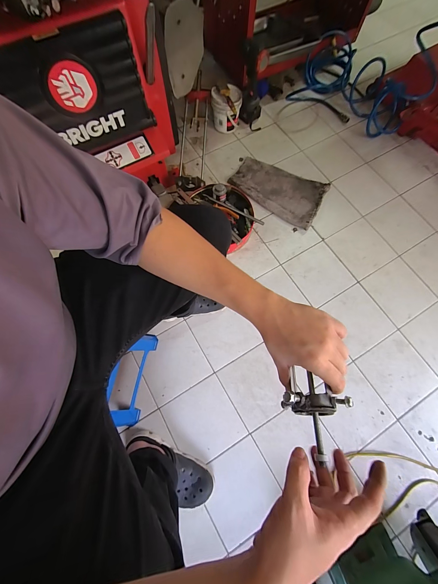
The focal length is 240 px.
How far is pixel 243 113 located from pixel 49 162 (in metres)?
1.102

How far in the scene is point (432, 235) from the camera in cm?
91.4

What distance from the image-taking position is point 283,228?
0.915 m

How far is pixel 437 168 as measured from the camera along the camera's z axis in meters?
1.016

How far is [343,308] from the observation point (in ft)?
2.678

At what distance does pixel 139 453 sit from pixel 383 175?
132.3 centimetres

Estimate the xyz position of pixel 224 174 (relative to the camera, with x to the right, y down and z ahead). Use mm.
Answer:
(22, -486, 983)

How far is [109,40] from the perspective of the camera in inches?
19.79

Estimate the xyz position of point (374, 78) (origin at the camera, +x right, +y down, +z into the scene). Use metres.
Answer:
(0.768, -1.053, 1.173)

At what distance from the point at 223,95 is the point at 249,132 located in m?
0.191

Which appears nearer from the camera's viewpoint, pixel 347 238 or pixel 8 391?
pixel 8 391

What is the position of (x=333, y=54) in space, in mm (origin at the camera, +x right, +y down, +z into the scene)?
(563, -1170, 1170)

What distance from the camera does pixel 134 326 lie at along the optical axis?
0.407m

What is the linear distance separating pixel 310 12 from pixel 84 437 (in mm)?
2036

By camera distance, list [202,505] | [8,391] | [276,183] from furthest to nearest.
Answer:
[276,183]
[202,505]
[8,391]

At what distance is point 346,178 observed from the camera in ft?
3.276

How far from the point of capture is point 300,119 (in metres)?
1.106

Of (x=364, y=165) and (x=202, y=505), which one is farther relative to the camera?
(x=364, y=165)

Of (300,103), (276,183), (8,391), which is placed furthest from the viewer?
(300,103)

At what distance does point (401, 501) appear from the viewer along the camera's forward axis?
0.644 m

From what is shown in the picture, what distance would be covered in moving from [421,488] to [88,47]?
1.350 metres

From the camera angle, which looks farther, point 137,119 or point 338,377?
point 137,119

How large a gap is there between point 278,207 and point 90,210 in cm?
82.4
